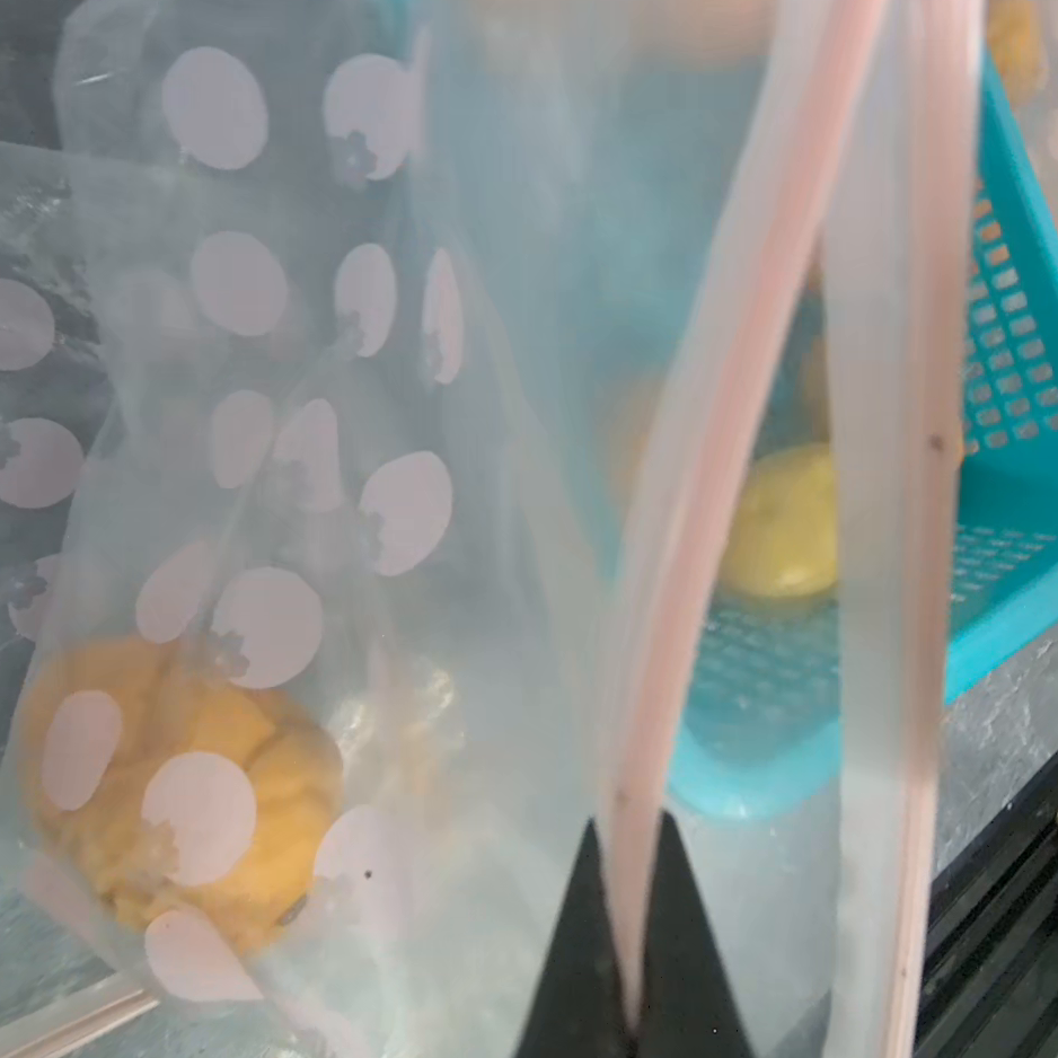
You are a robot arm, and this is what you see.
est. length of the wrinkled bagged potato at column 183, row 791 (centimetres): 8.7
